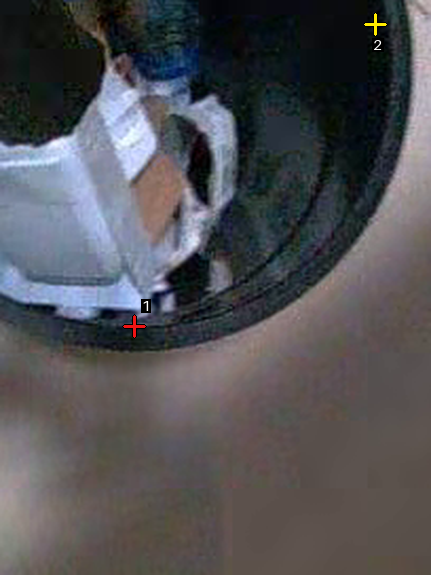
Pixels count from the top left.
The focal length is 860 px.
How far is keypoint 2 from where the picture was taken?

44.0 centimeters

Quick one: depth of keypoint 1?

42.2 centimeters

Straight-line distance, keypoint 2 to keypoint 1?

19.0 centimeters

